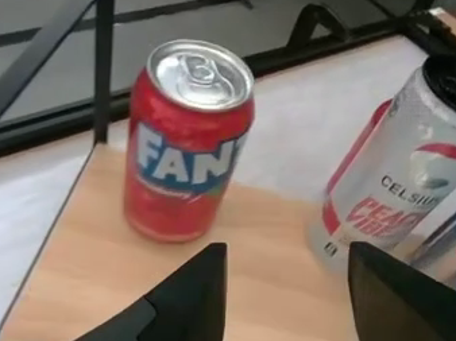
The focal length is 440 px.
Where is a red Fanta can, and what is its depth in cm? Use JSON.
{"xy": [190, 140], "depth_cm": 21.3}
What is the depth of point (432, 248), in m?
0.300
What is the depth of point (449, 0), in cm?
241.4
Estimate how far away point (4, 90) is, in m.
0.158
